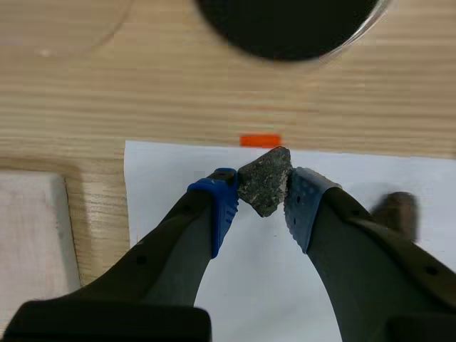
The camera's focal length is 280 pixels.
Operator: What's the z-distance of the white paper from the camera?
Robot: 16.1 centimetres.
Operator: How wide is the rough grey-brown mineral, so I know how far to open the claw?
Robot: 2.2 centimetres.
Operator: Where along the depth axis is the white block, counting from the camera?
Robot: 14.4 centimetres.
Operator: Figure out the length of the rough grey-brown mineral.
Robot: 3.3 centimetres.
